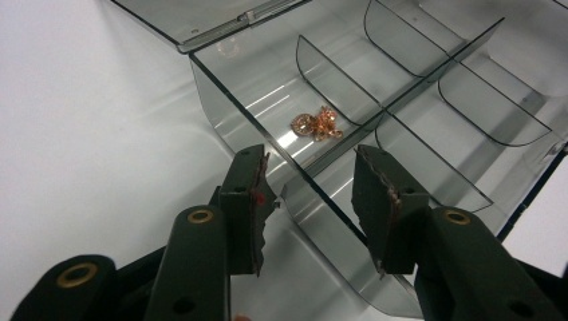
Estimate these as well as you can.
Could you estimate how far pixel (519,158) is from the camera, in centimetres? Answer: 15.3
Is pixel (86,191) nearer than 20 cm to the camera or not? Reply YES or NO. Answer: YES
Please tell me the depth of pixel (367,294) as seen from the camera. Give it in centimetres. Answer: 11.0
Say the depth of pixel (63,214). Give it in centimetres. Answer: 12.3
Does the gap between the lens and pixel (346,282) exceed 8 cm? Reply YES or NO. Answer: YES
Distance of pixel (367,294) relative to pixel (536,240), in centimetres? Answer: 9.8
